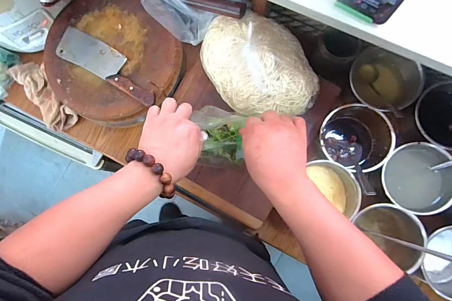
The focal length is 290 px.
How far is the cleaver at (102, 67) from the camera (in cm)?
61.4
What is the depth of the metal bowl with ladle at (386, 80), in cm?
59.2
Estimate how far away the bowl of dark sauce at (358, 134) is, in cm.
59.7
